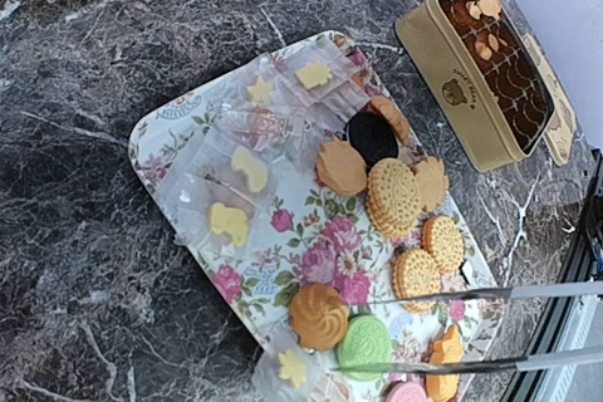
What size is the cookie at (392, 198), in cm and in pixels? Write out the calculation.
Real size: about 5.8 cm
Opposite edges: (384, 160), (401, 238)
Apparent size = sqrt((401 - 384)^2 + (238 - 160)^2) = 80 px
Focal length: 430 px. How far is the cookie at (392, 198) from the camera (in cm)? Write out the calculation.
Distance from the camera = focal length * real size / apparent size = 430 * 5.8 / 80 = 31.2 cm
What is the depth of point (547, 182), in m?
0.51
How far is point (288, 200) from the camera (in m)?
0.27
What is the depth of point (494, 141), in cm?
37.0
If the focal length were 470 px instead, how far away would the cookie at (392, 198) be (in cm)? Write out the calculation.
Distance from the camera = focal length * real size / apparent size = 470 * 5.8 / 80 = 34.1 cm
